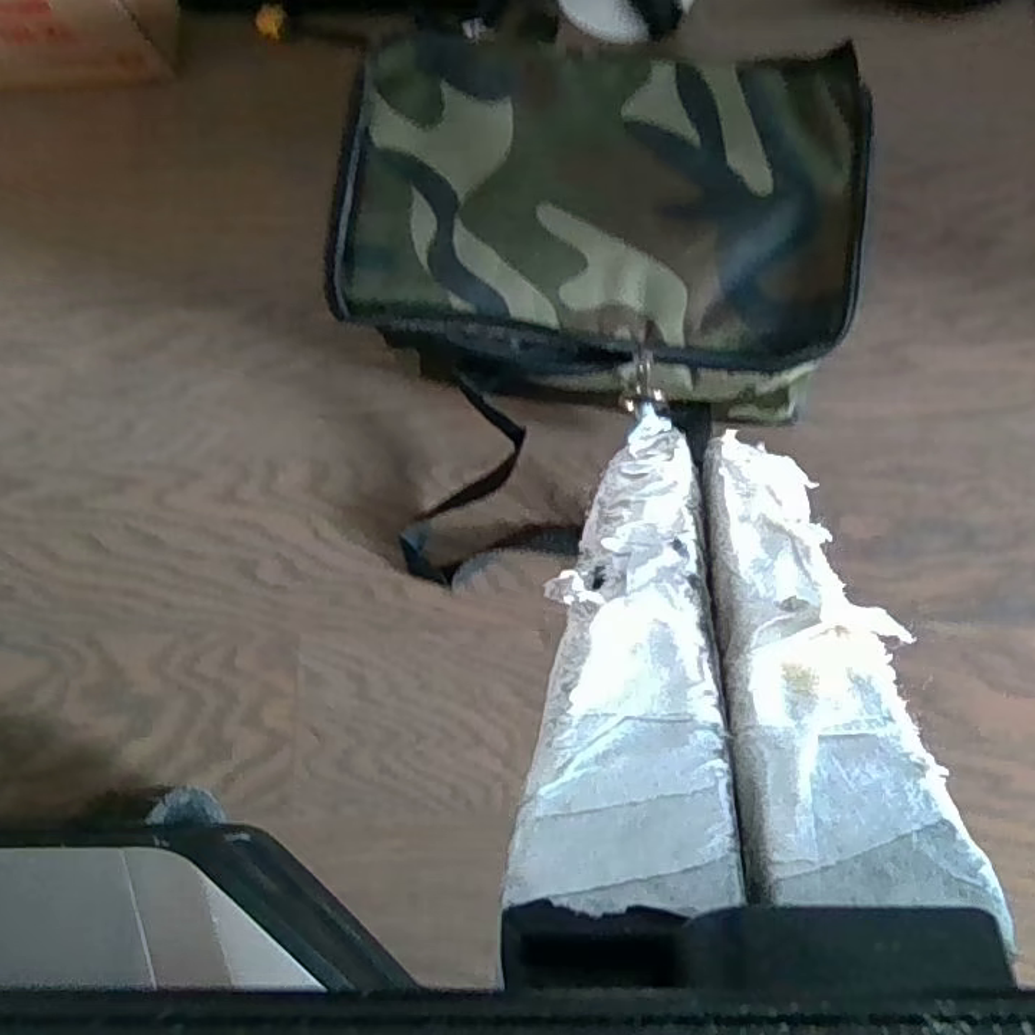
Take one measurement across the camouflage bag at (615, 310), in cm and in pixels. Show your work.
Physical span ≈ 30.1 cm
Endpoints: (328, 303), (855, 316)
Apparent span = √((855 - 328)² + (316 - 303)²) = 527 px
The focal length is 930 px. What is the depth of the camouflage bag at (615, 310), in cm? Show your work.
Distance from the camera = focal length · physical span / apparent span = 930 · 30.1 / 527 = 53.1 cm
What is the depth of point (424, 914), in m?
0.631
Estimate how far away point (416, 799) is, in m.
0.644
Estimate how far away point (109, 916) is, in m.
0.395
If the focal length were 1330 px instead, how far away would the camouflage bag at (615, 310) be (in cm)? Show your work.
Distance from the camera = focal length · physical span / apparent span = 1330 · 30.1 / 527 = 76.0 cm
